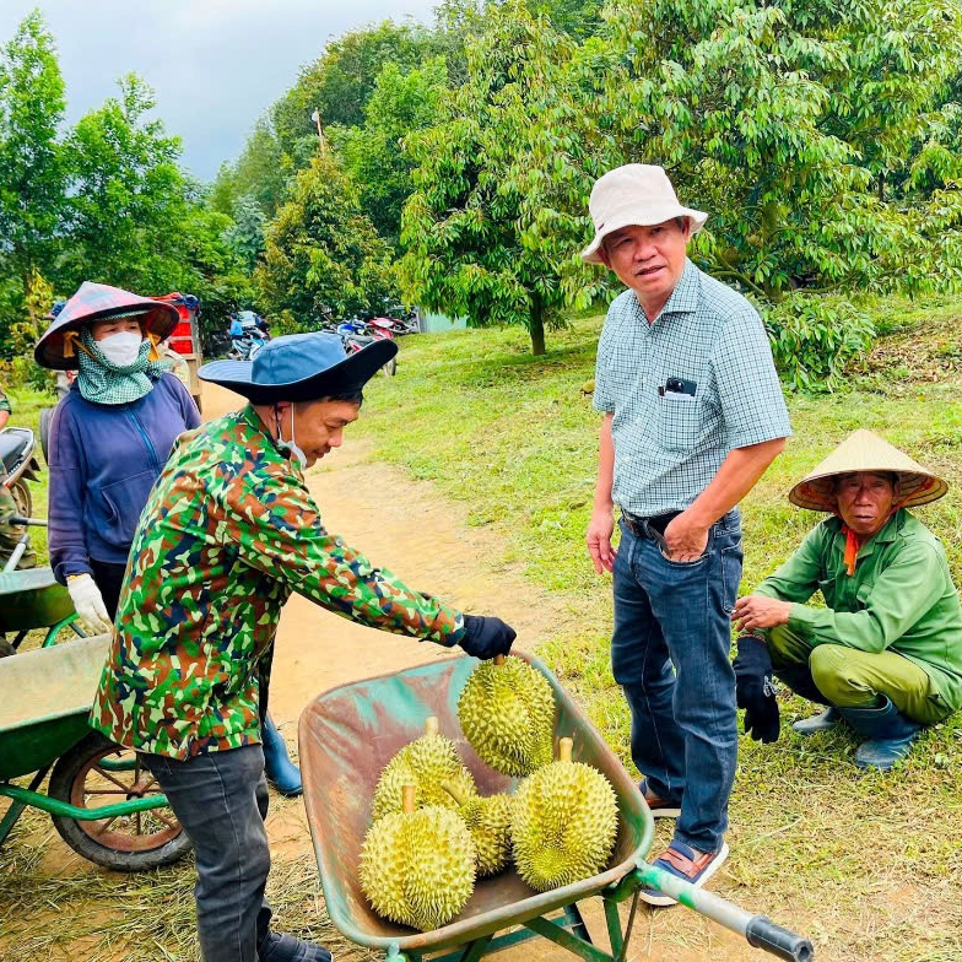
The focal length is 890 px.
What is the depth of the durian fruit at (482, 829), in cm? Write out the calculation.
Endpoints: (448, 782), (486, 877)
Real span ≈ 30.4 cm
Span in the image = √((486 − 448)² + (877 − 782)²) = 102 px
Depth = focal length × real span / span in the image = 890 × 30.4 / 102 = 265.3 cm
